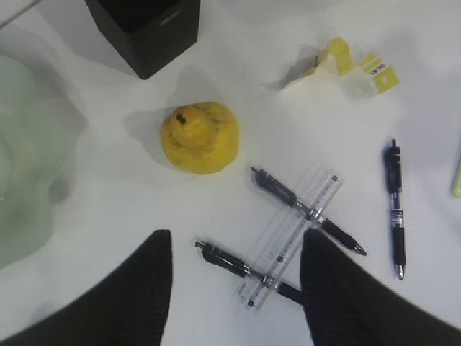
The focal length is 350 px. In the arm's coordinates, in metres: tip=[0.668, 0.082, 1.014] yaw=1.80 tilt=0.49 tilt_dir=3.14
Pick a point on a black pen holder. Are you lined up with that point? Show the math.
Black pen holder: pixel (149, 32)
Where the gripper would land: (203, 218)
Gap right in the image ≈ -0.050 m
Gap up in the image ≈ 0.148 m
Image right, in the arm's axes = (cos(yaw), sin(yaw)) = (cos(1.80), sin(1.80)) = (-0.227, 0.974)
Image up, in the arm's axes = (-sin(yaw), cos(yaw)) = (-0.974, -0.227)
Move = gap right * image right + gap up * image up = -0.050 * (-0.227, 0.974) + 0.148 * (-0.974, -0.227) = (-0.133, -0.082) m
Goal = tip + move = (0.668, 0.082) + (-0.133, -0.082) = (0.535, 0.000) m
Length of the move = sqrt((-0.133)^2 + (-0.082)^2) = 0.156 m
Lined up (within 0.02 m)? 0.156 >= 0.02, so no
